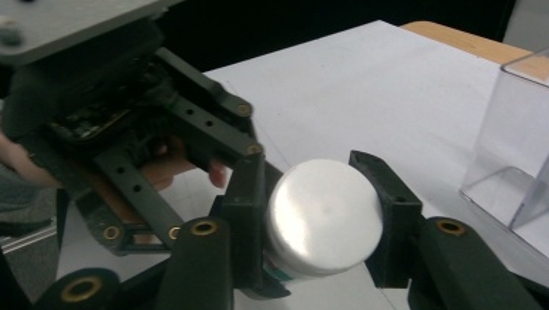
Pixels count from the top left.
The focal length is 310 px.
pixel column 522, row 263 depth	0.183m.
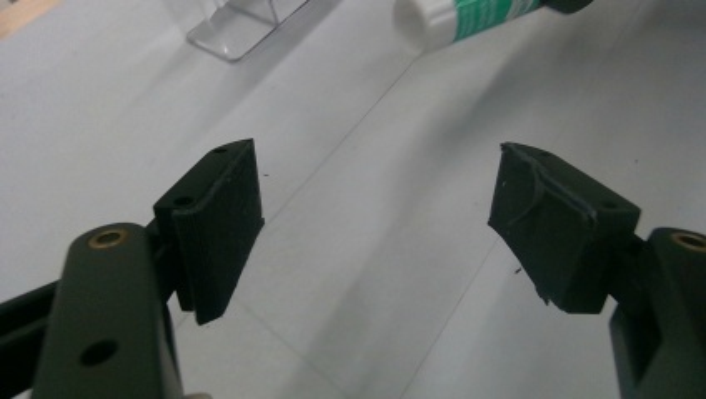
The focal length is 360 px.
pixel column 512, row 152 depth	0.099m.
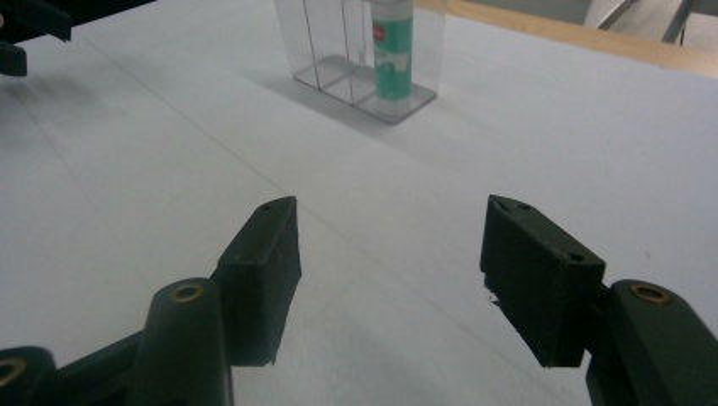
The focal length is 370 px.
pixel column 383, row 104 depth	0.277m.
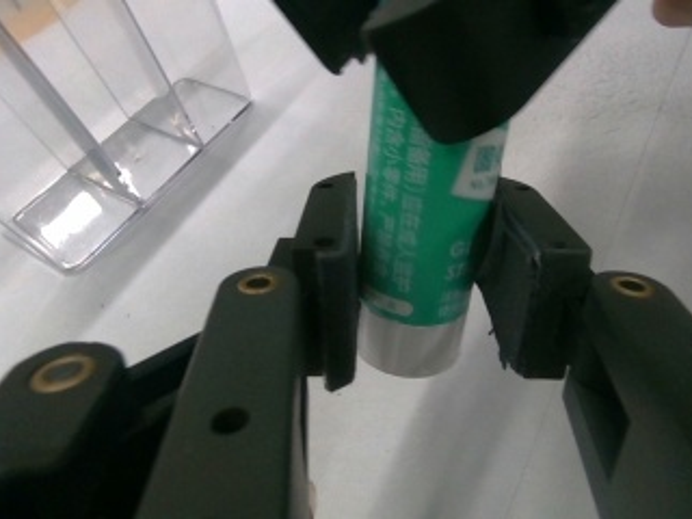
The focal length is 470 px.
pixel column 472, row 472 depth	0.138m.
